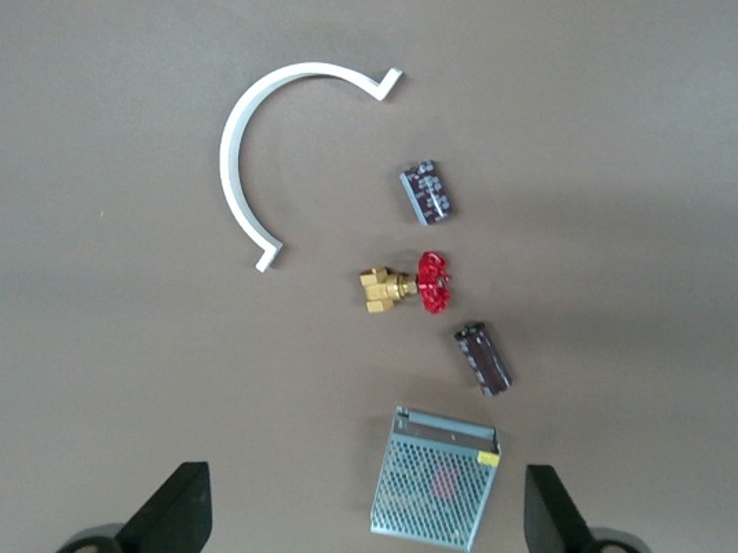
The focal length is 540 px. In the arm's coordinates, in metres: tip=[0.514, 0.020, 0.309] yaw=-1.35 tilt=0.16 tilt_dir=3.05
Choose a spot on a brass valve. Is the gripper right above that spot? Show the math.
Brass valve: pixel (386, 286)
Spot straight below the gripper: (406, 281)
Error right in the image ≈ -0.016 m
Error up in the image ≈ -0.005 m
Image right, in the arm's axes = (cos(yaw), sin(yaw)) = (cos(-1.35), sin(-1.35)) = (0.219, -0.976)
Image up, in the arm's axes = (-sin(yaw), cos(yaw)) = (0.976, 0.219)
Move = error right · image right + error up · image up = -0.016 · (0.219, -0.976) + (-0.005) · (0.976, 0.219) = (-0.008, 0.015) m
New position = tip + move = (0.514, 0.020) + (-0.008, 0.015) = (0.506, 0.035) m
Distance to move = √((-0.008)² + 0.015²) = 0.017 m
Lined up (within 0.02 m)? 0.017 < 0.02, so yes
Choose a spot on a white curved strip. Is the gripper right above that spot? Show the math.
White curved strip: pixel (229, 149)
Spot straight below the gripper: (406, 281)
Error right in the image ≈ -0.142 m
Error up in the image ≈ 0.111 m
Image right, in the arm's axes = (cos(yaw), sin(yaw)) = (cos(-1.35), sin(-1.35)) = (0.219, -0.976)
Image up, in the arm's axes = (-sin(yaw), cos(yaw)) = (0.976, 0.219)
Move = error right · image right + error up · image up = -0.142 · (0.219, -0.976) + 0.111 · (0.976, 0.219) = (0.077, 0.163) m
New position = tip + move = (0.514, 0.020) + (0.077, 0.163) = (0.591, 0.183) m
Distance to move = √(0.077² + 0.163²) = 0.180 m
Lined up (within 0.02 m)? 0.180 ≥ 0.02, so no
